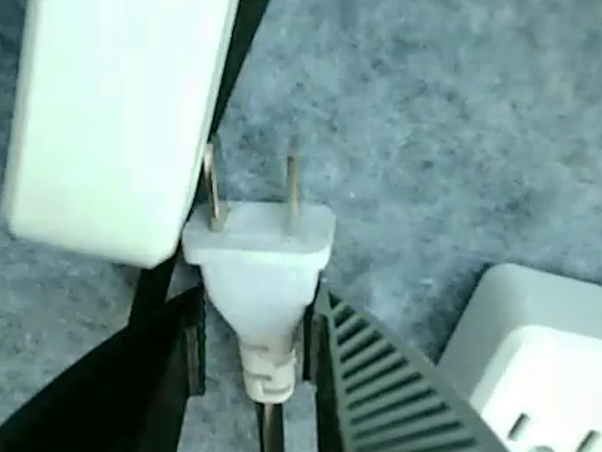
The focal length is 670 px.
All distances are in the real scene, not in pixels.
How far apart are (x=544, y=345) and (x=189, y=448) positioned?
8.1 cm

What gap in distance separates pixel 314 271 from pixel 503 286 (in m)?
0.031

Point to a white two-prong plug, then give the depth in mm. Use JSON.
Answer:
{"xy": [257, 257], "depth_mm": 107}

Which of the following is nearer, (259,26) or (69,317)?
(259,26)

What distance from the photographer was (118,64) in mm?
71

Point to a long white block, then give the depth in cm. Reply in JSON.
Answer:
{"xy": [131, 37], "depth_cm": 7.0}

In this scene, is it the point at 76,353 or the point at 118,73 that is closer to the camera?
the point at 118,73

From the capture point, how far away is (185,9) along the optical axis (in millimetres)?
69

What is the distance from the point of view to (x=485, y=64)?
10.1 centimetres

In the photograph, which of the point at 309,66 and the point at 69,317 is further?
the point at 69,317

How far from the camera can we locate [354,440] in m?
0.091

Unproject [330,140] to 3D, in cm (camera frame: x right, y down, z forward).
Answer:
(0.5, -1.4, 10.8)

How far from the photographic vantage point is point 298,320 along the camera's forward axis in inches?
4.59

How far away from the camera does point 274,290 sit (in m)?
0.112

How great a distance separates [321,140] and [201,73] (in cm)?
3.9

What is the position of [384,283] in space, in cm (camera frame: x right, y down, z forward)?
(1.5, 1.0, 12.3)

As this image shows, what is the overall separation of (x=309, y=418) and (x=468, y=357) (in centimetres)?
4.0

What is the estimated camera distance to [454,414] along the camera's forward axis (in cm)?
9.7

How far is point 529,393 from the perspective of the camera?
0.110 m
